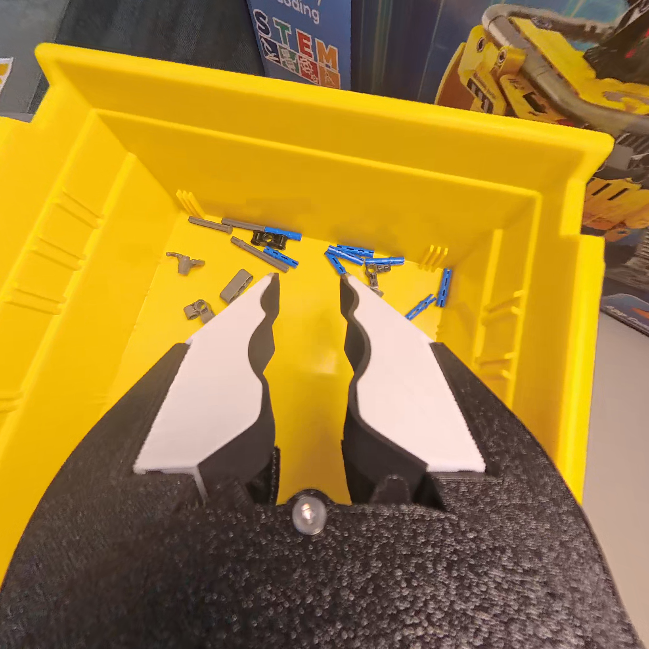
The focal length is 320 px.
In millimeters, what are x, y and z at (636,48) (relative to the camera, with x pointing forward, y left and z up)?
(79, -77, 69)

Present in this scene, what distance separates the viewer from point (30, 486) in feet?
0.525

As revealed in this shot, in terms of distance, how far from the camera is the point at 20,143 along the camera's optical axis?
11.8cm

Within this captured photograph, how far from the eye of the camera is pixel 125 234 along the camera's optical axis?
0.570 feet

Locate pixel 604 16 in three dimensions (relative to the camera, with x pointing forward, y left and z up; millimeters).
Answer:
(77, -68, 76)

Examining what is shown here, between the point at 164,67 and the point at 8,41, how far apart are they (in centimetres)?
183.7

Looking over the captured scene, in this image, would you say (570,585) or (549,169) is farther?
(549,169)

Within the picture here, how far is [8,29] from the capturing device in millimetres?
1137

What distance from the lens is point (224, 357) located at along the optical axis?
0.289 feet

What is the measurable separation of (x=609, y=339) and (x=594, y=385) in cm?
2.8

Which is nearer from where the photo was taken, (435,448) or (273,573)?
(273,573)

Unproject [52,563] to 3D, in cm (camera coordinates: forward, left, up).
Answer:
(5.0, 4.2, -3.6)

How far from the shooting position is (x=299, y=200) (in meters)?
0.168

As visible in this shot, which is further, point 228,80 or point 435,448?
point 228,80

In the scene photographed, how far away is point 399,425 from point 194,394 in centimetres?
4.8

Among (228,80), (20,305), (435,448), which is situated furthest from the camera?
(20,305)

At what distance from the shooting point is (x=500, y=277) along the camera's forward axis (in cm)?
13.9

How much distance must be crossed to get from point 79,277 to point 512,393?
0.197m

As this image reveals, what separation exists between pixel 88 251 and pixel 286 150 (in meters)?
0.113

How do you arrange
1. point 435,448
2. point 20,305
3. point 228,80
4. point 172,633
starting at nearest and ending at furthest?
point 172,633 < point 435,448 < point 228,80 < point 20,305

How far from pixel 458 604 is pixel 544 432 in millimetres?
65

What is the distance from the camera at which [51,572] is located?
0.160ft

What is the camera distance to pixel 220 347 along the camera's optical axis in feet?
0.299
